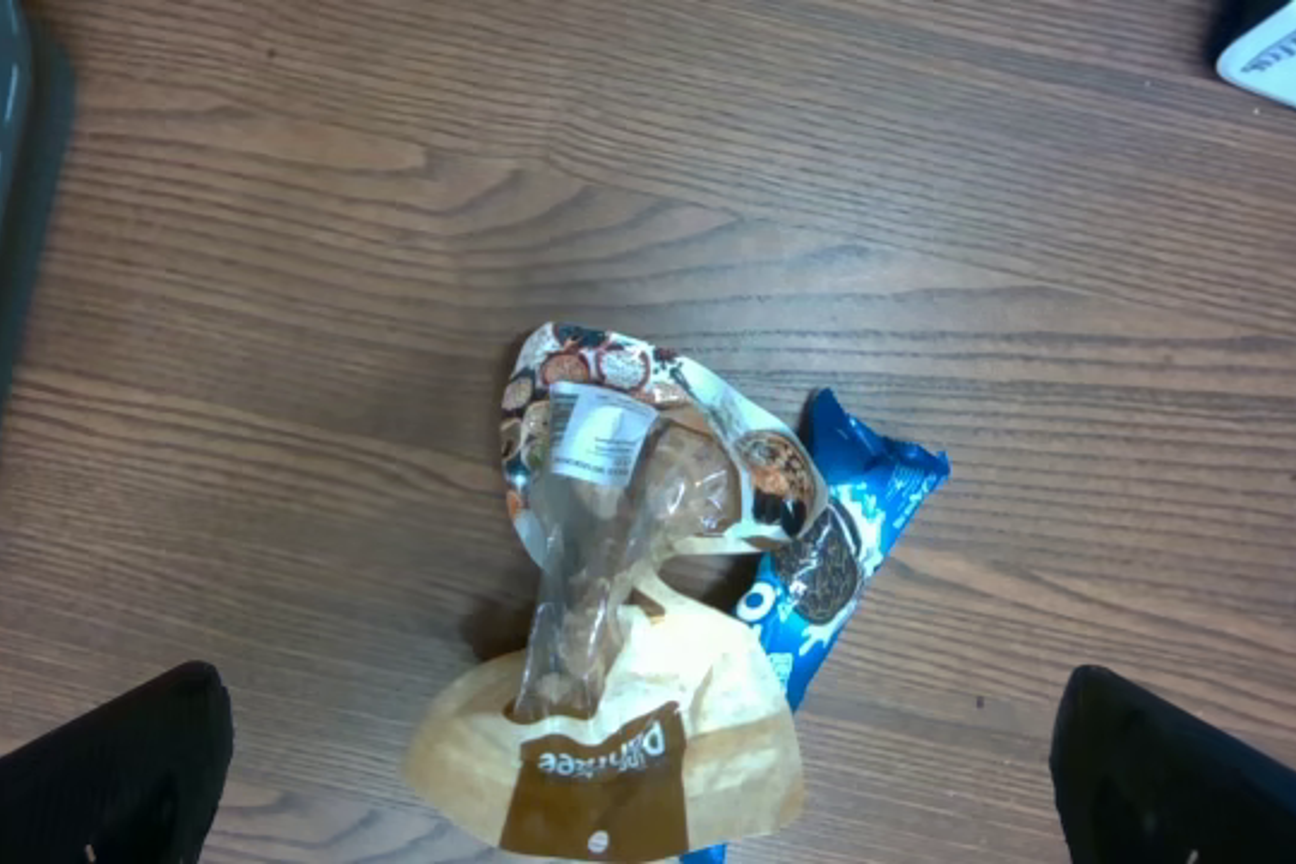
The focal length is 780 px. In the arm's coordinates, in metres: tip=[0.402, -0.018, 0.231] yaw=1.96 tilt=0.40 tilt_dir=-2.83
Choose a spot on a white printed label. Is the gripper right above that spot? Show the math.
White printed label: at (603, 421)
Spot straight below the gripper: (610, 497)
Error right in the image ≈ -0.003 m
Error up in the image ≈ 0.027 m
Image right, in the arm's axes = (cos(yaw), sin(yaw)) = (cos(1.96), sin(1.96)) = (-0.379, 0.925)
Image up, in the arm's axes = (-sin(yaw), cos(yaw)) = (-0.925, -0.379)
Move = error right · image right + error up · image up = -0.003 · (-0.379, 0.925) + 0.027 · (-0.925, -0.379) = (-0.024, -0.013) m
Goal = tip + move = (0.402, -0.018) + (-0.024, -0.013) = (0.378, -0.031) m
Distance to move = √((-0.024)² + (-0.013)²) = 0.027 m
Lined up (within 0.02 m)? 0.027 ≥ 0.02, so no
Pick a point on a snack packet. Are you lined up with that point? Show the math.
Snack packet: at (603, 752)
Spot straight below the gripper: (610, 497)
Error right in the image ≈ -0.002 m
Error up in the image ≈ -0.097 m
Image right, in the arm's axes = (cos(yaw), sin(yaw)) = (cos(1.96), sin(1.96)) = (-0.379, 0.925)
Image up, in the arm's axes = (-sin(yaw), cos(yaw)) = (-0.925, -0.379)
Move = error right · image right + error up · image up = -0.002 · (-0.379, 0.925) + (-0.097) · (-0.925, -0.379) = (0.090, 0.035) m
Goal = tip + move = (0.402, -0.018) + (0.090, 0.035) = (0.492, 0.017) m
Distance to move = √(0.090² + 0.035²) = 0.097 m
Lined up (within 0.02 m)? 0.097 ≥ 0.02, so no
